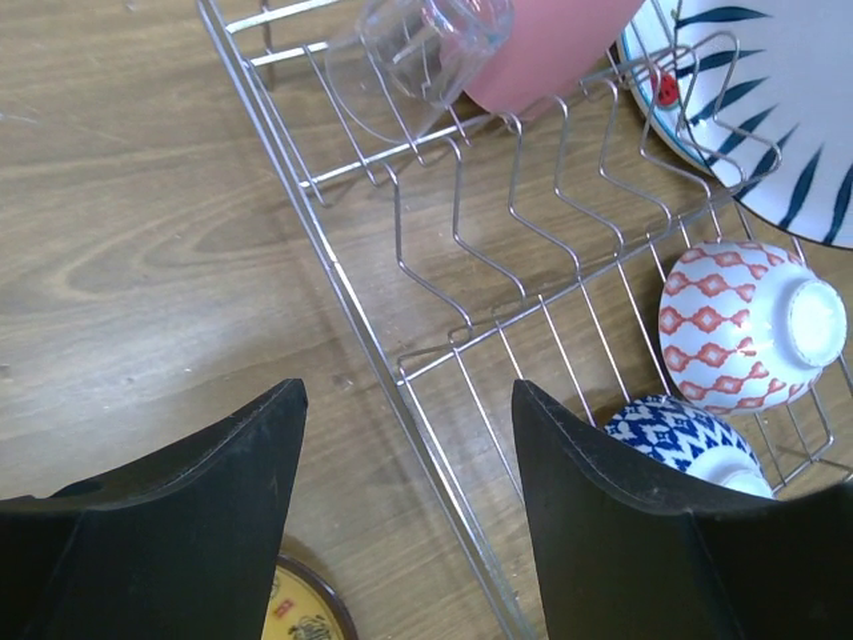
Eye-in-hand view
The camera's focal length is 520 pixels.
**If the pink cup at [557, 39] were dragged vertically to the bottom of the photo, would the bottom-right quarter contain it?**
yes

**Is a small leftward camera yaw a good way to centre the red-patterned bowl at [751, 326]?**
no

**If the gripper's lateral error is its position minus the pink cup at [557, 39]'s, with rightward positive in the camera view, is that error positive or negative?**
negative

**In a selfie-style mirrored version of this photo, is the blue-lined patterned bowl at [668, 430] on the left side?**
yes

